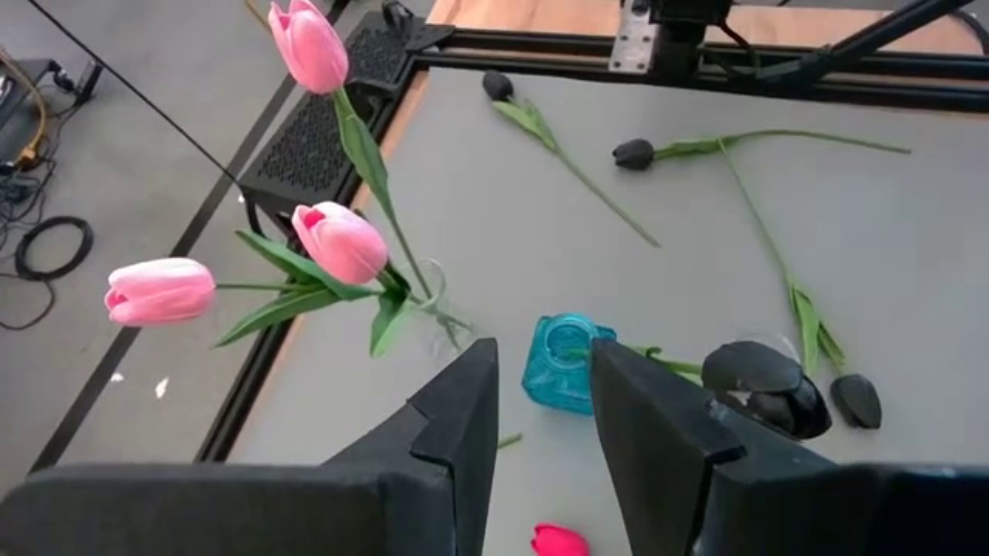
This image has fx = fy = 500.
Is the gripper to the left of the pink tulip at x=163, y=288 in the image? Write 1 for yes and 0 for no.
0
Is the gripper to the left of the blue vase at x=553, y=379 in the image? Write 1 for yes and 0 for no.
1
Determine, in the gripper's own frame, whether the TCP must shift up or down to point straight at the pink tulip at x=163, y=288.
down
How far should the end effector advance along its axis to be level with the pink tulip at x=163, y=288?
12.6 centimetres
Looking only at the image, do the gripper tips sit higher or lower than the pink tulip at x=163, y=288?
lower
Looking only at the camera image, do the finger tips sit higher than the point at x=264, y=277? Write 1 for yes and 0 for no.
0
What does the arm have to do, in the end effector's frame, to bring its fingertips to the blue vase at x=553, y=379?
right: 3.1 centimetres; down: 14.4 centimetres; forward: 23.8 centimetres
